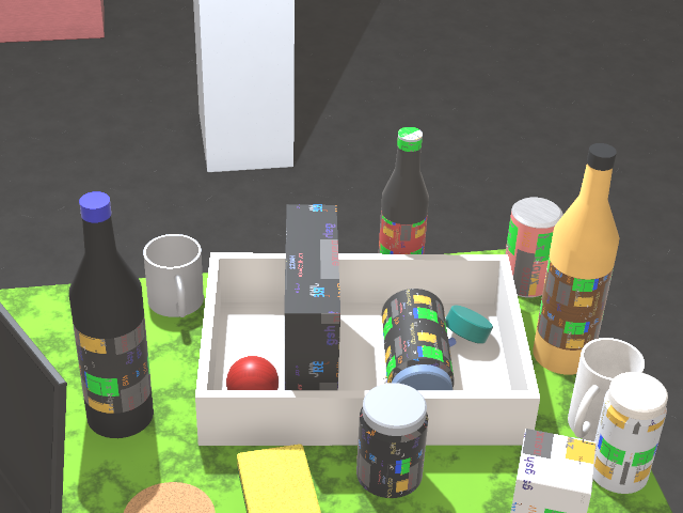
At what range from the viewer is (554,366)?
1.43 meters

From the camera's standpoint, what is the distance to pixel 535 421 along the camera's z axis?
131.4cm

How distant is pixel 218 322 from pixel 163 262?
121mm

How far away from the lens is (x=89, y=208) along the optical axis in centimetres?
116.3

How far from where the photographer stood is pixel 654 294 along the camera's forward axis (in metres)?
2.64

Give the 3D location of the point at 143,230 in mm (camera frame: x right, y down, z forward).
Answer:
(-468, -62, 2777)

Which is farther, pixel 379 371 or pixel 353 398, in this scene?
pixel 379 371

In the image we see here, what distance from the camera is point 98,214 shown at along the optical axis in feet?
3.83

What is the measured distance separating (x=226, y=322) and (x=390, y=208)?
252mm

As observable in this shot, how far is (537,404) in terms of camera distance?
129.7 centimetres

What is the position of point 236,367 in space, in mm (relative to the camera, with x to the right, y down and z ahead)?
(-120, 127, 1342)

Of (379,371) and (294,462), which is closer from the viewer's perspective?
(294,462)

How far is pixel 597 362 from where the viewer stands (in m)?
1.35

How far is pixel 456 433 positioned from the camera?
132.2cm

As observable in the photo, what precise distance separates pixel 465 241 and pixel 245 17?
28.99 inches

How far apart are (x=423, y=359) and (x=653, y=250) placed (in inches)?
62.67

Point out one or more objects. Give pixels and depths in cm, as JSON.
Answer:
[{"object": "mug", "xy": [597, 386], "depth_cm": 129.1}, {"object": "jar", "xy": [416, 341], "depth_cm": 135.1}, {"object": "cylinder", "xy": [469, 324], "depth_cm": 143.0}]

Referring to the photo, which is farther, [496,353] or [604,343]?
[496,353]
